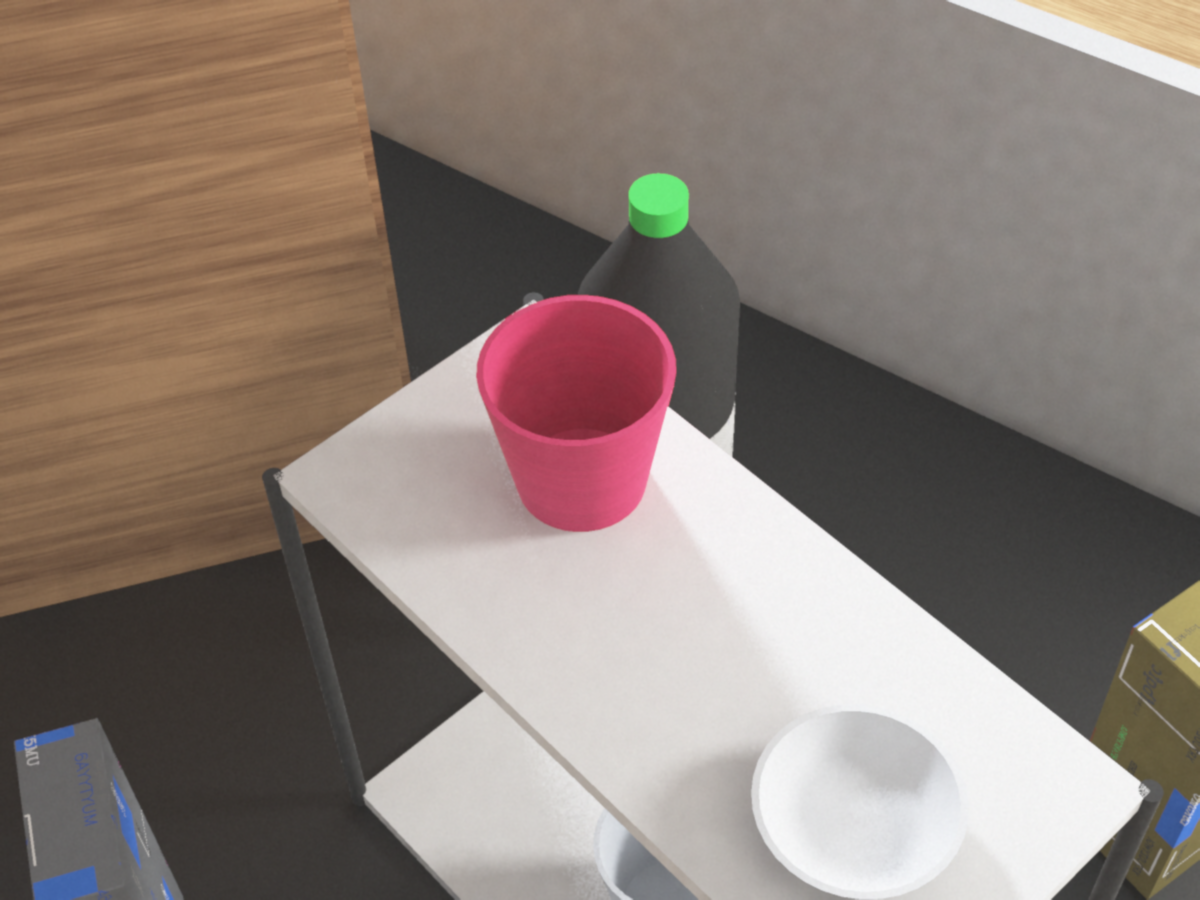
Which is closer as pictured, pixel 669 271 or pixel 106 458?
pixel 669 271

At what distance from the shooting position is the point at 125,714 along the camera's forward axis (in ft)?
3.560

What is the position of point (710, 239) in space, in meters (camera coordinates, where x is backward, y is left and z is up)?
(-1.269, -0.078, 0.149)

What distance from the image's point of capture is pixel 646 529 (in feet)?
2.570

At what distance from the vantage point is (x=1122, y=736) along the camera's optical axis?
93.4cm

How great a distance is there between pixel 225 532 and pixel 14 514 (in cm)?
13.0

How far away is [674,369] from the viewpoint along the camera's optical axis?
74.0 cm

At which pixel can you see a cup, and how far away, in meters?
(577, 395), 0.801 meters

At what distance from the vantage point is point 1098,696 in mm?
1077

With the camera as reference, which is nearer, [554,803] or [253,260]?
[253,260]

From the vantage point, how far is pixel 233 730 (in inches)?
42.38

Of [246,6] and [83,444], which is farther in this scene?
[83,444]

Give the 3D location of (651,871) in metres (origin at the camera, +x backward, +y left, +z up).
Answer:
(-0.998, -0.029, -0.234)

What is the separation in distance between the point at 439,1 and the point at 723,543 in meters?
0.627

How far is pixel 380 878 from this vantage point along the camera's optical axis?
3.328ft

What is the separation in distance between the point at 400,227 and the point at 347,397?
30.5 cm

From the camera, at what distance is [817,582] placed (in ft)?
2.506

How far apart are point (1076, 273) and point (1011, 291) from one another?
5.2 cm
